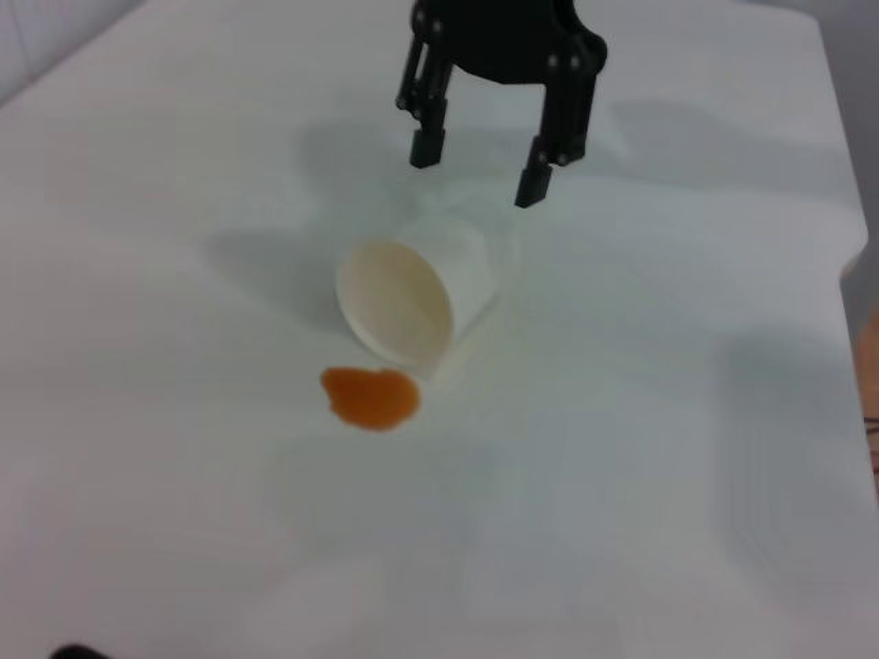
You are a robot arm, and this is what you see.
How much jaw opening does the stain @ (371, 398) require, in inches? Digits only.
1.7
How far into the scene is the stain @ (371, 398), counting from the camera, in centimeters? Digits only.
41.1
